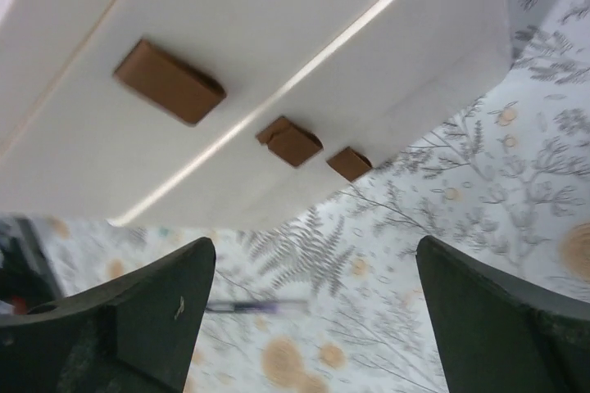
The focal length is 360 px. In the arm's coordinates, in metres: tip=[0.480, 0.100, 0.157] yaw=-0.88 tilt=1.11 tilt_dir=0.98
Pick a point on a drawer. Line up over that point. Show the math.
Drawer: pixel (102, 147)
Spot straight below the gripper: (411, 249)
Gap right in the image ≈ -0.079 m
Gap up in the image ≈ 0.042 m
Image right, in the arm's axes = (cos(yaw), sin(yaw)) = (cos(-0.88), sin(-0.88)) = (0.637, -0.771)
Image up, in the arm's axes = (-sin(yaw), cos(yaw)) = (0.771, 0.637)
Move = gap right × image right + gap up × image up = -0.079 × (0.637, -0.771) + 0.042 × (0.771, 0.637) = (-0.018, 0.088) m
New position = tip + move = (0.480, 0.100) + (-0.018, 0.088) = (0.462, 0.188) m
Length of the move = √((-0.018)² + 0.088²) = 0.090 m
Lined up before the move (within 0.02 m)? 0.090 ≥ 0.02, so no
